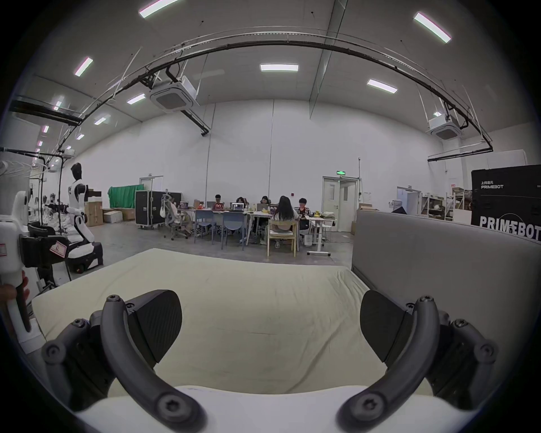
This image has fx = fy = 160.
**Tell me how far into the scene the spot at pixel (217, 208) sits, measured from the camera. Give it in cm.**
413.9

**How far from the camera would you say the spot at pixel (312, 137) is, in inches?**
229.6

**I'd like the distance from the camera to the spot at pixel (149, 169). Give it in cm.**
634.2

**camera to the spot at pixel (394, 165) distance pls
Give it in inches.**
223.4

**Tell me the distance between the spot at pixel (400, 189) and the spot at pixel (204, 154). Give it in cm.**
893.4

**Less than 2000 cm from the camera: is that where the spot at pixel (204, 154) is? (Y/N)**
Y

